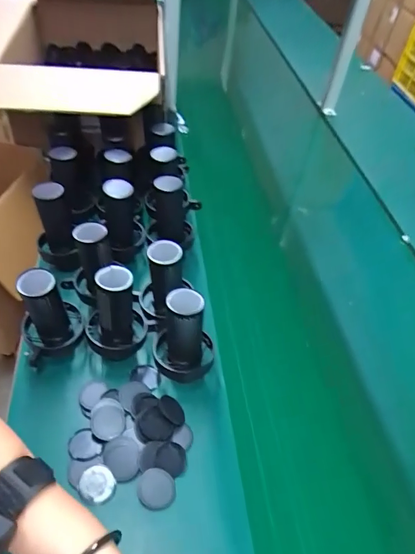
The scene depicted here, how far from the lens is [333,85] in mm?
1519

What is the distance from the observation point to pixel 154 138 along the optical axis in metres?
0.923

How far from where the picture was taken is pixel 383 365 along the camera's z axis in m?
1.412

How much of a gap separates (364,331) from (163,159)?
1041mm

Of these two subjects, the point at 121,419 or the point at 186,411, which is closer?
the point at 121,419

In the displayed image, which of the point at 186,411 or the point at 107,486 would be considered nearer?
the point at 107,486

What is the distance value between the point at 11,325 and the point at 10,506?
0.771 metres

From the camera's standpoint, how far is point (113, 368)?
2.178 ft

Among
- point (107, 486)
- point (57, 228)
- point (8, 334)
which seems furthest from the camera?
point (8, 334)

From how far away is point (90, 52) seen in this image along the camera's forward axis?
147.6 centimetres

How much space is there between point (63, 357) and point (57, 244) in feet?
0.810

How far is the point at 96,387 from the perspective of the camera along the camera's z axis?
0.602 metres

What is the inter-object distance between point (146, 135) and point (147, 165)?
0.792ft

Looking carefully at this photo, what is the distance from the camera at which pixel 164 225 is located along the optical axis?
0.876m

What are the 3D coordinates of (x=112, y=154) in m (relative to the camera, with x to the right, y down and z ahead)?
(-0.193, -0.238, 0.818)

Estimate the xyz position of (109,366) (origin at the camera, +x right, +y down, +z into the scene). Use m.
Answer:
(-0.173, 0.158, 0.665)

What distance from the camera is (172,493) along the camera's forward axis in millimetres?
507

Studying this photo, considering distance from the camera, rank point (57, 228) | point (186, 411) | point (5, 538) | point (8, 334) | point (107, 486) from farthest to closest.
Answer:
point (8, 334), point (57, 228), point (186, 411), point (107, 486), point (5, 538)

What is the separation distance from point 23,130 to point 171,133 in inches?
15.35

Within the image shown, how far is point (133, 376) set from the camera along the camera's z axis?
64.1cm

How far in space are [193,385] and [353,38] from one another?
136.3cm

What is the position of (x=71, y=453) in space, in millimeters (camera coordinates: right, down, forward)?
(-198, 255, 528)

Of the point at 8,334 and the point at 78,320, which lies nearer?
the point at 78,320
